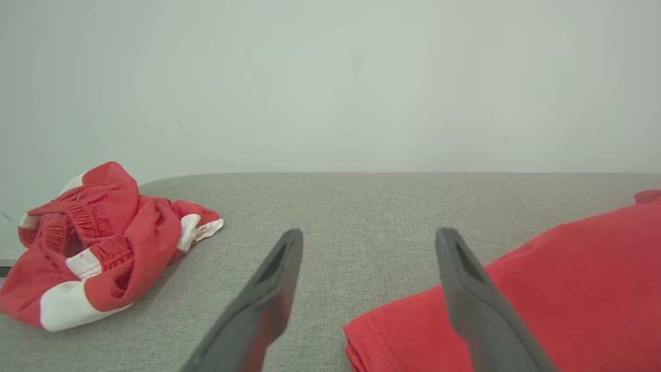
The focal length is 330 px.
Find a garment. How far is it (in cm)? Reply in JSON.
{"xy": [75, 239], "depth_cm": 29.1}
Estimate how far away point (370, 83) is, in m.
0.565
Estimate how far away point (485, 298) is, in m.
0.078
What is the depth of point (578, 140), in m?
0.603
